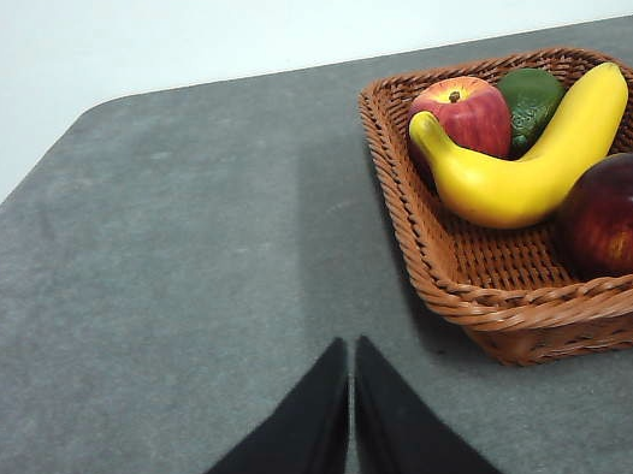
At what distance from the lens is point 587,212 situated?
26.2cm

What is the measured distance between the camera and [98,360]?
0.31 m

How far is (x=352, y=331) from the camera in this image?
0.970ft

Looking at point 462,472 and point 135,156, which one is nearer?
point 462,472

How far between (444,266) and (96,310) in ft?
0.72

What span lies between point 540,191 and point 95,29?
0.57 meters

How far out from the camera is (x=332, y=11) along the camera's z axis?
2.163ft

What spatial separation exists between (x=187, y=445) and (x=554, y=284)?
0.20 m

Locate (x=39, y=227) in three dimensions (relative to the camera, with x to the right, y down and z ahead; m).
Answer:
(-0.220, -0.008, 0.452)

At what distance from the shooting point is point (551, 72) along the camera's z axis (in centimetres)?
42.2

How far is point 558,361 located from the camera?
0.26m

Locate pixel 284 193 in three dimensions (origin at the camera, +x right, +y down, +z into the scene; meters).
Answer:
(-0.025, -0.035, 0.436)

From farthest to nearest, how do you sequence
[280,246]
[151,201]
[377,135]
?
[151,201] → [280,246] → [377,135]

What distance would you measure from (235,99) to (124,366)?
1.357ft

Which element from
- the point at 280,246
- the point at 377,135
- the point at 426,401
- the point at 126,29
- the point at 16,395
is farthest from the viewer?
the point at 126,29

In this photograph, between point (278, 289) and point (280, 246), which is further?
point (280, 246)

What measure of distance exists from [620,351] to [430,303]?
0.352ft

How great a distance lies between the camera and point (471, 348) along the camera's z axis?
270mm

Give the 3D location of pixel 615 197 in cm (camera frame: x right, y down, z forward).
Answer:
(14.2, -1.9, 25.2)

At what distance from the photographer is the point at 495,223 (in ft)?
0.99

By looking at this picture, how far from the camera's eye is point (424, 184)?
0.36m

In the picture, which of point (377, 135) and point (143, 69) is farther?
point (143, 69)

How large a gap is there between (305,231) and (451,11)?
17.10 inches
